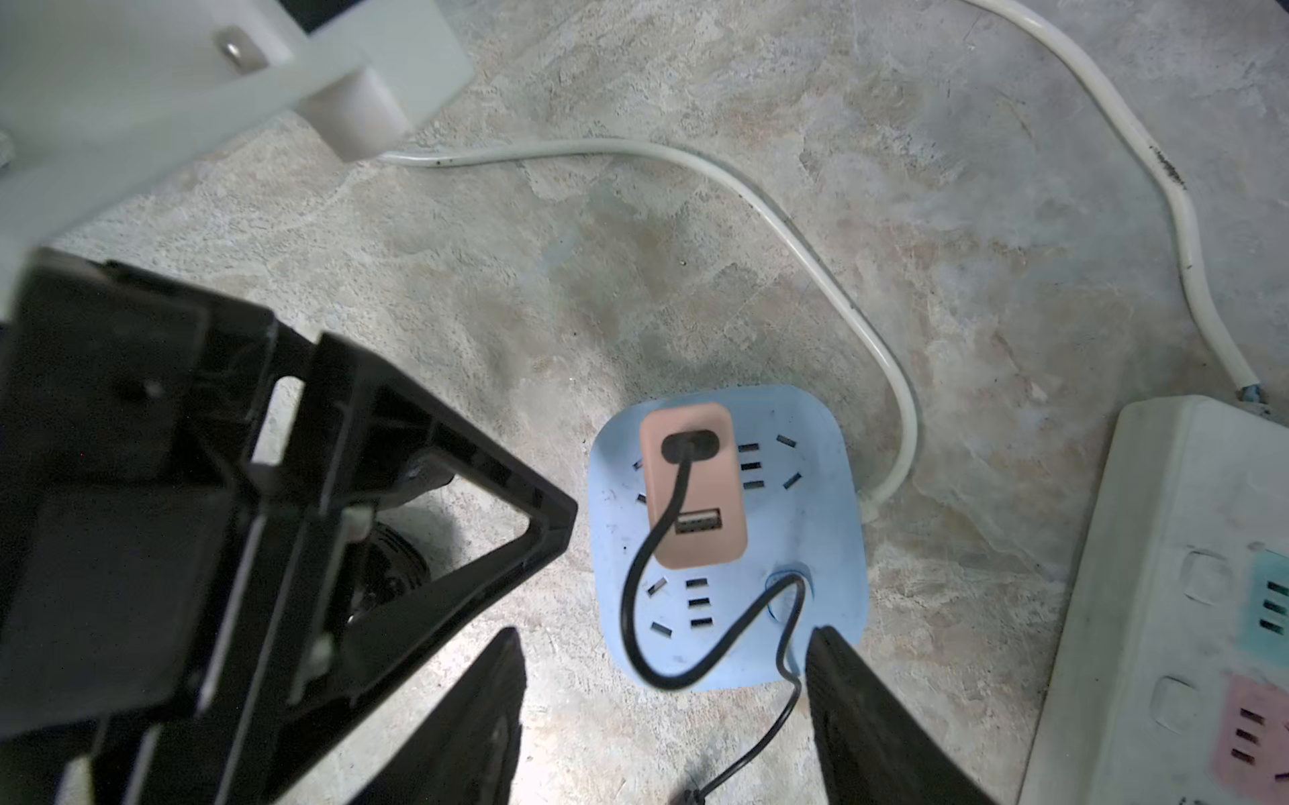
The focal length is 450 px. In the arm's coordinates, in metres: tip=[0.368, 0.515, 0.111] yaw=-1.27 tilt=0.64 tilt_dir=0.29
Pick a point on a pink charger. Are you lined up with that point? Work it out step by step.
Pink charger: pixel (697, 491)
Where the gripper would land, going straight down: (657, 589)
Error right in the picture ≈ 0.011 m
Error up in the picture ≈ 0.031 m
Picture right, in the arm's axes = (cos(yaw), sin(yaw)) = (cos(-1.27), sin(-1.27)) = (0.296, -0.955)
Picture up, in the arm's axes = (-sin(yaw), cos(yaw)) = (0.955, 0.296)
Move = error right × picture right + error up × picture up = 0.011 × (0.296, -0.955) + 0.031 × (0.955, 0.296) = (0.033, -0.001) m
Goal = tip + move = (0.368, 0.515) + (0.033, -0.001) = (0.401, 0.514) m
Distance to move = √(0.033² + (-0.001)²) = 0.033 m
Lined up (within 0.02 m)? 0.033 ≥ 0.02, so no
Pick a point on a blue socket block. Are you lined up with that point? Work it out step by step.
Blue socket block: pixel (793, 517)
Where the gripper would land, going straight down: (657, 589)
Error right in the picture ≈ 0.049 m
Error up in the picture ≈ 0.023 m
Picture right, in the arm's axes = (cos(yaw), sin(yaw)) = (cos(-1.27), sin(-1.27)) = (0.296, -0.955)
Picture up, in the arm's axes = (-sin(yaw), cos(yaw)) = (0.955, 0.296)
Move = error right × picture right + error up × picture up = 0.049 × (0.296, -0.955) + 0.023 × (0.955, 0.296) = (0.036, -0.040) m
Goal = tip + move = (0.368, 0.515) + (0.036, -0.040) = (0.404, 0.475) m
Distance to move = √(0.036² + (-0.040)²) = 0.054 m
Lined up (within 0.02 m)? 0.054 ≥ 0.02, so no
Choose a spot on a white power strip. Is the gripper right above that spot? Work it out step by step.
White power strip: pixel (1150, 557)
Where the gripper would land, going straight down: (657, 589)
Error right in the picture ≈ 0.176 m
Error up in the picture ≈ 0.009 m
Picture right, in the arm's axes = (cos(yaw), sin(yaw)) = (cos(-1.27), sin(-1.27)) = (0.296, -0.955)
Picture up, in the arm's axes = (-sin(yaw), cos(yaw)) = (0.955, 0.296)
Move = error right × picture right + error up × picture up = 0.176 × (0.296, -0.955) + 0.009 × (0.955, 0.296) = (0.061, -0.165) m
Goal = tip + move = (0.368, 0.515) + (0.061, -0.165) = (0.429, 0.350) m
Distance to move = √(0.061² + (-0.165)²) = 0.176 m
Lined up (within 0.02 m)? 0.176 ≥ 0.02, so no
